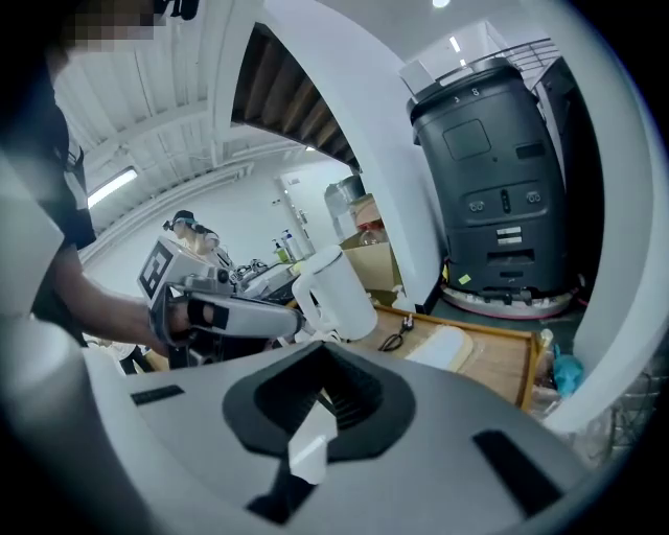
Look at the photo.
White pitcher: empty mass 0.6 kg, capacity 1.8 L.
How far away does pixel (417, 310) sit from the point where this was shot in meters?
0.8 m
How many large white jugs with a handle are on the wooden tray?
One
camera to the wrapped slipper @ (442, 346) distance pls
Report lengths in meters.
0.3 m
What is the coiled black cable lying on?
A wooden tray
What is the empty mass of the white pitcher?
0.6 kg
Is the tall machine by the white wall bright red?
No, it's dark grey
